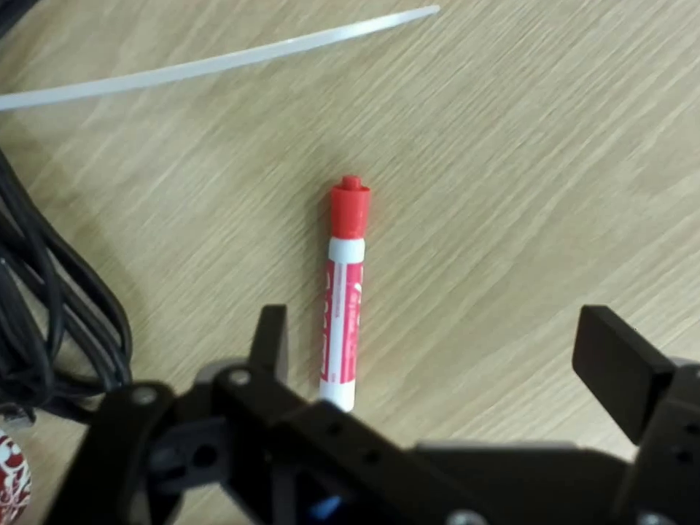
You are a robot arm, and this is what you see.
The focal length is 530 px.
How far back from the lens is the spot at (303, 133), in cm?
24.0 cm
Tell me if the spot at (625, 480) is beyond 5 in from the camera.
nope
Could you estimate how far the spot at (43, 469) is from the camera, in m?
0.271 m
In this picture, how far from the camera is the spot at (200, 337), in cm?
26.4 cm
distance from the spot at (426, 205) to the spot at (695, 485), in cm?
18.9 cm
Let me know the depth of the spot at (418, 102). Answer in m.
0.242 m
